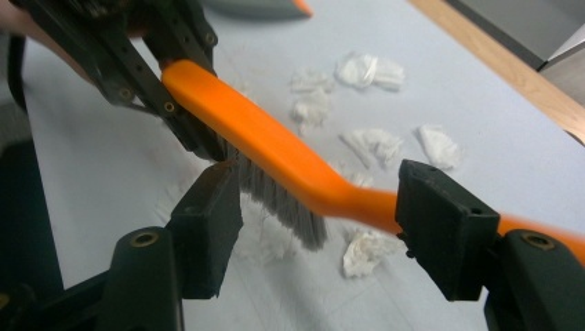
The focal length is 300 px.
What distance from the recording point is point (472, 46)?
45.1cm

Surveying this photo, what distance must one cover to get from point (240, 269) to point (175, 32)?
0.538 ft

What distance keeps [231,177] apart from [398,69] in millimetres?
313

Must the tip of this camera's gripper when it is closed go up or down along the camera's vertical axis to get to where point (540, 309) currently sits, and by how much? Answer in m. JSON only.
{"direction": "down", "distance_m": 0.018}

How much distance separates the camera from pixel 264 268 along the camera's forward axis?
0.740ft

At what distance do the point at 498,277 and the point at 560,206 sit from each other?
1.016 ft

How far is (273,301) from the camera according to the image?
8.46 inches

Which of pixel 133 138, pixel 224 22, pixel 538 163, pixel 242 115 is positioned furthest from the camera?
pixel 224 22

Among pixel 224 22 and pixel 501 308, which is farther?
pixel 224 22

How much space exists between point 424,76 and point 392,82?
54 mm

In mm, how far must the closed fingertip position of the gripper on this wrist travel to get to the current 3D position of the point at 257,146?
36

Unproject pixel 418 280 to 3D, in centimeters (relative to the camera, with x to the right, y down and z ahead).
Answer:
(10.0, 9.1, 23.5)

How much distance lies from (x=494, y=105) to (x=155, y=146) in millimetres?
376

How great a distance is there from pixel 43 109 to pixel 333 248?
0.290 meters

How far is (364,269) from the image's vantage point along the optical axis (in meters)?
0.231

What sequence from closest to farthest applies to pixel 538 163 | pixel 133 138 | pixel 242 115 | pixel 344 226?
pixel 242 115
pixel 344 226
pixel 133 138
pixel 538 163

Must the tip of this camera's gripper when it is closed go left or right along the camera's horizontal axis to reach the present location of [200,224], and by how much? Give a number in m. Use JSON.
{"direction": "left", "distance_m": 0.030}

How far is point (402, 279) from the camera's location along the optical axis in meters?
0.234

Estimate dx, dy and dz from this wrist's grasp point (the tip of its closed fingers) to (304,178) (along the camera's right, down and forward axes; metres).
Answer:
(-0.004, -0.001, 0.017)

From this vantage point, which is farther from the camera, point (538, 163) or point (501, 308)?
point (538, 163)

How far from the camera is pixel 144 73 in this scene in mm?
148

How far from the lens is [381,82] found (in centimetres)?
34.1

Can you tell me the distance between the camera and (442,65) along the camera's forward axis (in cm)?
37.8

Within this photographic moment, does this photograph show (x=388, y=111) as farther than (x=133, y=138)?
Yes

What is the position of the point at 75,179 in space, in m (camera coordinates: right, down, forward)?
(-0.178, 0.012, 0.245)

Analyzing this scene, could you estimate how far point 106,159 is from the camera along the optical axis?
258 millimetres

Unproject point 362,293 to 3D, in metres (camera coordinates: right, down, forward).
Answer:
(0.053, 0.096, 0.225)
